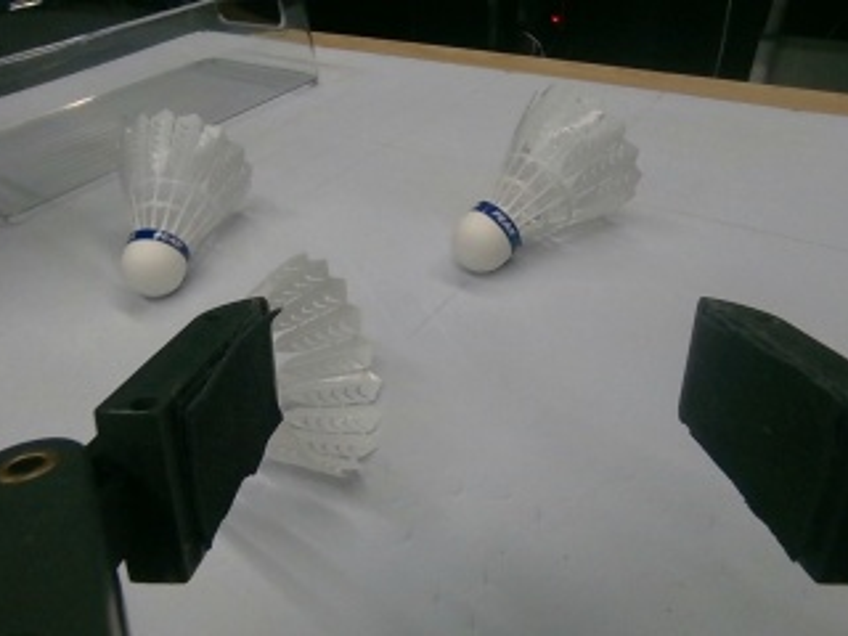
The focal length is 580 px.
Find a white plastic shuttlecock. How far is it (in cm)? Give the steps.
Position in the image: (324, 441)
Endpoints: (306, 257), (330, 473)
Apparent span = √((330 - 306)² + (473 - 257)²) = 217 px
True span ≈ 6.3 cm
Distance = focal length · true span / apparent span = 580 · 6.3 / 217 = 16.8 cm
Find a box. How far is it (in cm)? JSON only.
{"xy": [11, 88], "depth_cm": 28.8}
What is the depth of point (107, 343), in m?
0.229
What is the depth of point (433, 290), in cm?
23.7
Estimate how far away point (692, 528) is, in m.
0.149
